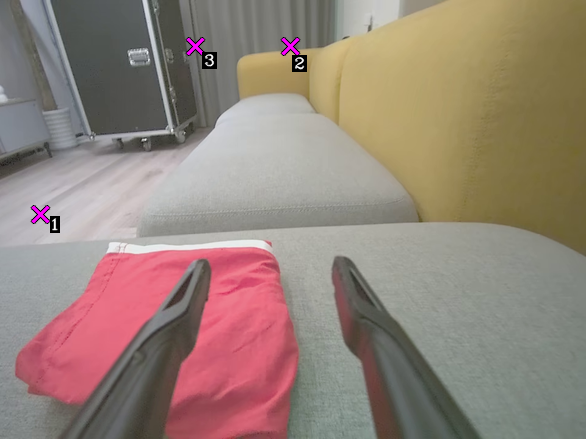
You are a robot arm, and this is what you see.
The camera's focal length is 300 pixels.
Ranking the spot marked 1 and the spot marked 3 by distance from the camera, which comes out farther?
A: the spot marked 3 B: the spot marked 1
A: the spot marked 3
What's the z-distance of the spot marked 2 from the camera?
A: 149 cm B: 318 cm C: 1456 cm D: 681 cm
B: 318 cm
